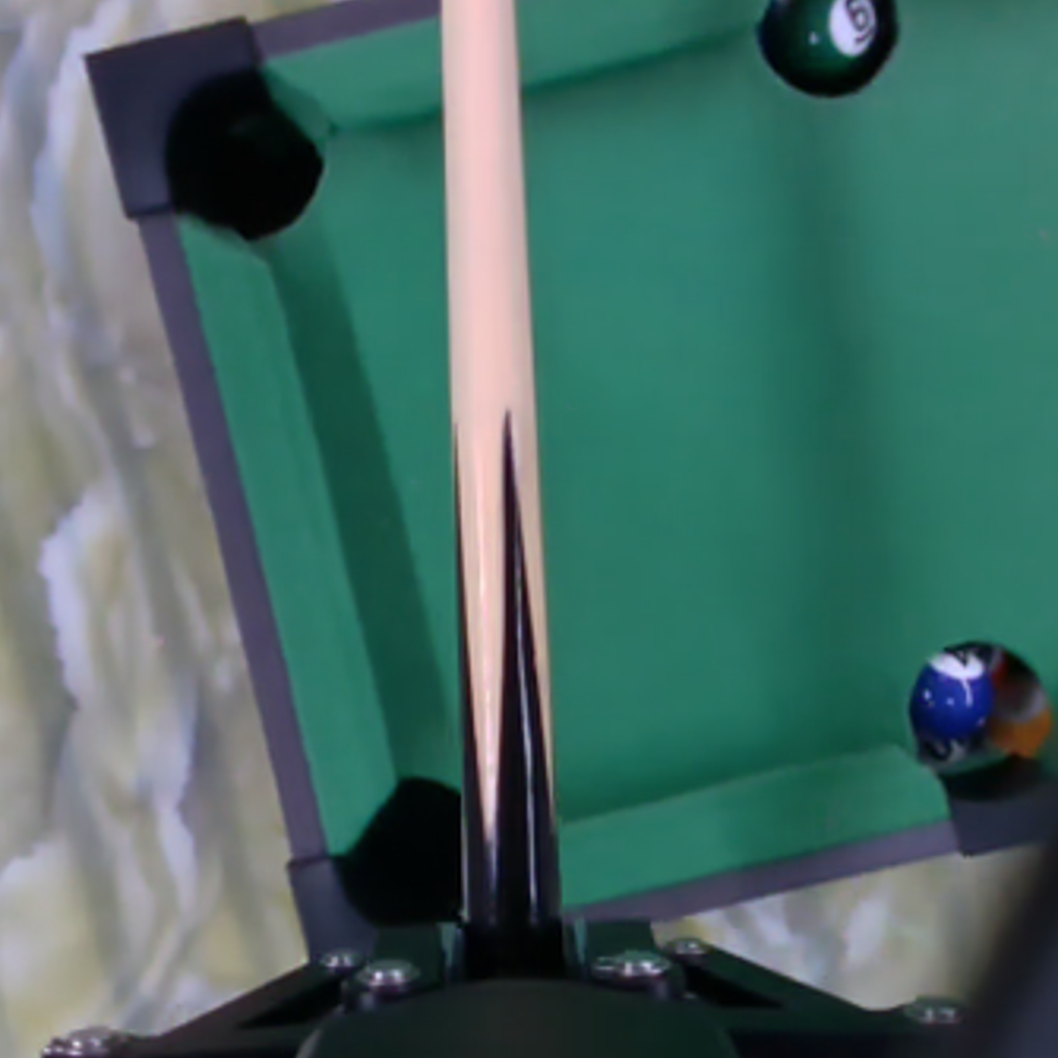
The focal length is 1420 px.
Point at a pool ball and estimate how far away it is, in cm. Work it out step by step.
Pixel: (949, 709)
Opposite edges: (911, 710), (993, 710)
Size in the image = 993 - 911 = 82 px
True size: about 2.0 cm
Distance = focal length * true size / size in the image = 1420 * 2.0 / 82 = 34.6 cm
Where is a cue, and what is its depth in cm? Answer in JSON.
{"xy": [516, 829], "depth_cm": 16.7}
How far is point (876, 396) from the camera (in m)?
0.35
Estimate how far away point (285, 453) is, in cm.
33.7
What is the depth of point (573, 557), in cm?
35.6
